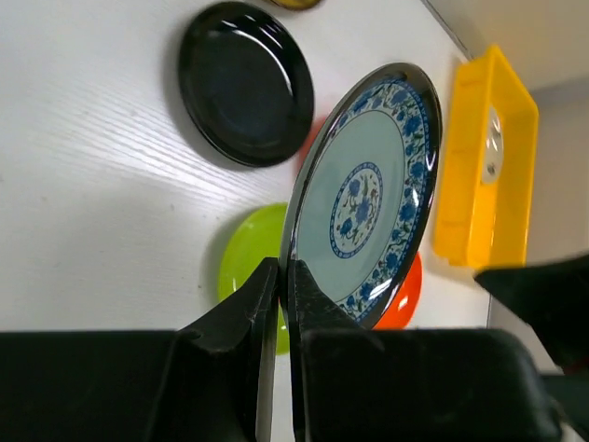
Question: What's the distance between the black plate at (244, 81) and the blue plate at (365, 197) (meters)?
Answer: 0.213 m

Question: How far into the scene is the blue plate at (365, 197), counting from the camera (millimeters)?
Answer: 191 mm

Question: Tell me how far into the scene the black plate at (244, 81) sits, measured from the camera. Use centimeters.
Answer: 34.6 cm

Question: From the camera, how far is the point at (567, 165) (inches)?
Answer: 29.8 in

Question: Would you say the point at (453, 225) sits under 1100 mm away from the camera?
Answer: yes

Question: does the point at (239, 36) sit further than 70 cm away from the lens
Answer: no

